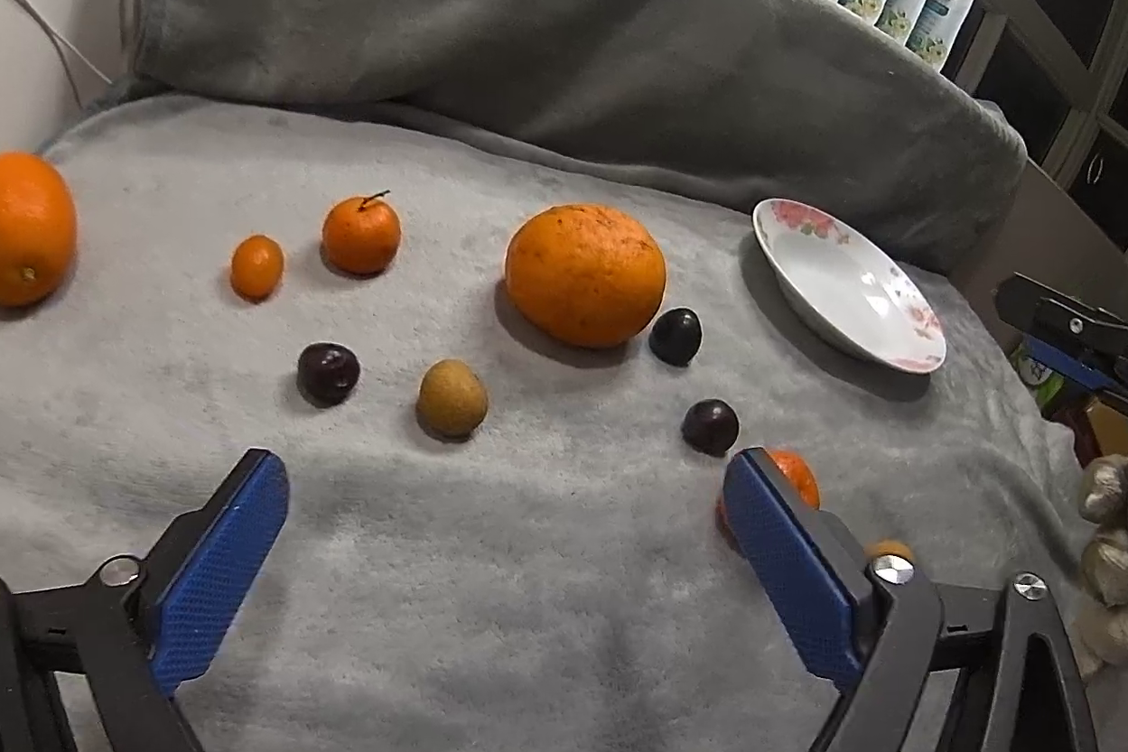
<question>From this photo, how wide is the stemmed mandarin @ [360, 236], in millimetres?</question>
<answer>~38 mm</answer>
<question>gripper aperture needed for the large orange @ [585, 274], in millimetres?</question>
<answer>~71 mm</answer>
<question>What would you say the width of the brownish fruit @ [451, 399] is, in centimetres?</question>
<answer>~2.6 cm</answer>
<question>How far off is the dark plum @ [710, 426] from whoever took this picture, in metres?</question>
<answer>~0.220 m</answer>
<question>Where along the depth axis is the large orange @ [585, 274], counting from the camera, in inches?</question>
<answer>~8.8 in</answer>
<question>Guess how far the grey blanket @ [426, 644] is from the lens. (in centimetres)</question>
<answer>~13.7 cm</answer>
